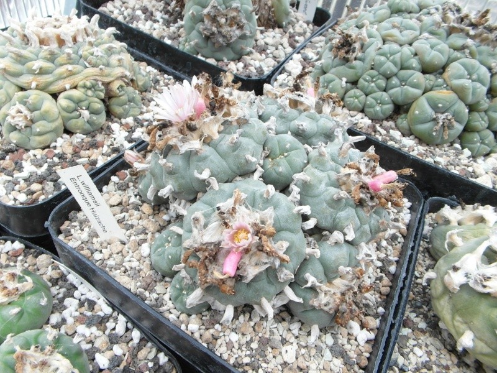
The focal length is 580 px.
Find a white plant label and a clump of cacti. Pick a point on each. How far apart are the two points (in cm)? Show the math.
White plant label: pixel (91, 202), depth ≈ 33.9 cm
Clump of cacti: pixel (263, 202), depth ≈ 28.2 cm
Offset across the image ≈ 10.0 cm
Depth offset = 33.9 − 28.2 = 5.7 cm
Distance = √(offset across the image² + depth offset²) = √(10.0² + 5.7²) = 11.5 cm
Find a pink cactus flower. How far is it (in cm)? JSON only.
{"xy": [235, 245], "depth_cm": 25.7}
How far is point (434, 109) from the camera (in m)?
0.44
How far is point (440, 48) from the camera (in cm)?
43.1
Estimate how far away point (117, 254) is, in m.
0.34
